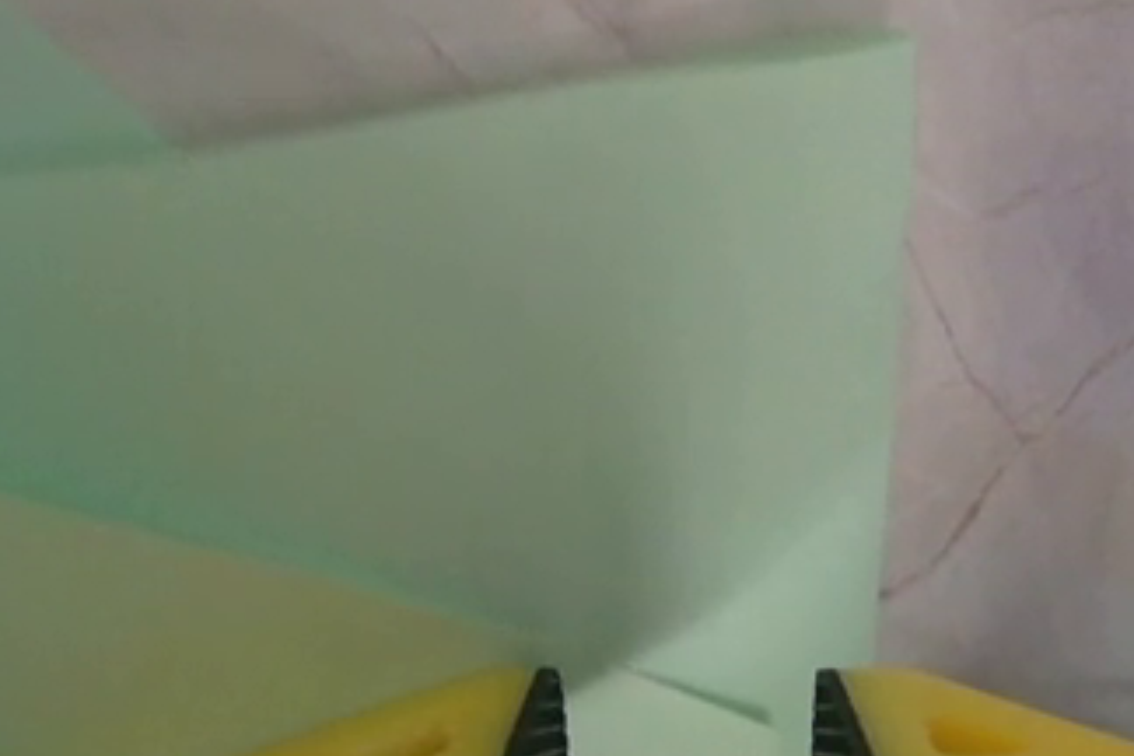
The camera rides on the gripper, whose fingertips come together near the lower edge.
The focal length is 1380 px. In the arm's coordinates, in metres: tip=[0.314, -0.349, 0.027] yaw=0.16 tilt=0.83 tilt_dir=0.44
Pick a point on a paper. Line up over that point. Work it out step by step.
Paper: pixel (449, 393)
Where the gripper would land: (585, 681)
Gap right in the picture: about -0.011 m
Gap up in the picture: about 0.026 m
Picture right, in the arm's axes = (cos(yaw), sin(yaw)) = (cos(0.16), sin(0.16)) = (0.987, 0.159)
Picture up, in the arm's axes = (-sin(yaw), cos(yaw)) = (-0.159, 0.987)
Move = gap right * picture right + gap up * picture up = -0.011 * (0.987, 0.159) + 0.026 * (-0.159, 0.987) = (-0.015, 0.024) m
Target = tip + move = (0.314, -0.349) + (-0.015, 0.024) = (0.299, -0.325) m
Length of the move = sqrt((-0.015)^2 + 0.024^2) = 0.028 m
Lined up already (within 0.02 m)? 0.028 >= 0.02, so no
